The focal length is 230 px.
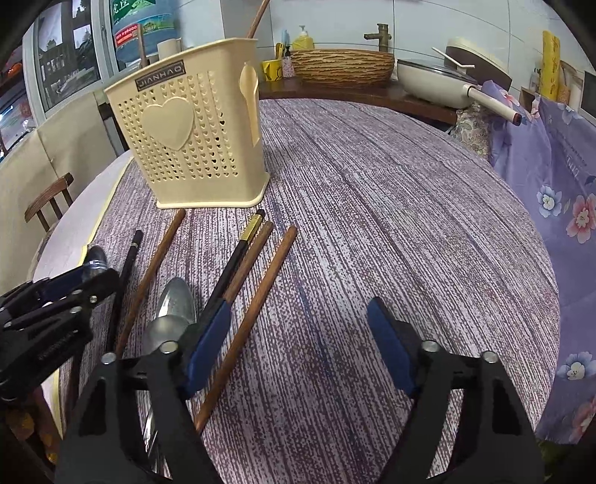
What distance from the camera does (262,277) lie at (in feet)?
0.533

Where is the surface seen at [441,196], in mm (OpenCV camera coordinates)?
(159, -49, 216)

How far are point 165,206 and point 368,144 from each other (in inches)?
11.03

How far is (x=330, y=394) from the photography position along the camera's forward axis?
106 millimetres

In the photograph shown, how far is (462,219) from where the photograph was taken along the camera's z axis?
7.50 inches

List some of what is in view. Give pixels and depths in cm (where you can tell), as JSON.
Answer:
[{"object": "wicker basket", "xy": [343, 67], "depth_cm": 54.1}, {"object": "white pan", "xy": [432, 82], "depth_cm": 44.5}, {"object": "round table", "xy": [409, 208], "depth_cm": 20.4}, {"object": "gold band", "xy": [251, 229]}, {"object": "floral cloth", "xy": [559, 178]}]

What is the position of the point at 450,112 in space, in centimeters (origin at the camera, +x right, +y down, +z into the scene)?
(44.9, -38.0, 48.8)

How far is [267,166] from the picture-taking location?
0.268 m

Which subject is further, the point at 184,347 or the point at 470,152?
the point at 470,152

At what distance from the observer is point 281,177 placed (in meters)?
0.250

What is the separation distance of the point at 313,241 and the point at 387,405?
0.132m

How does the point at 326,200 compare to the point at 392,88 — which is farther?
the point at 392,88

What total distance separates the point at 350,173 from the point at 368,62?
1.860 ft

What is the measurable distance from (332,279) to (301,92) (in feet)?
2.198

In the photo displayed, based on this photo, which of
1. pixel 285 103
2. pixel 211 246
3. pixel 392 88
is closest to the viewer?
pixel 211 246

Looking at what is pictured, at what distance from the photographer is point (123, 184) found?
0.289 metres

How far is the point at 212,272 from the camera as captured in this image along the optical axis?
0.168 metres

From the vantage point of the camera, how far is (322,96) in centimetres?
59.8
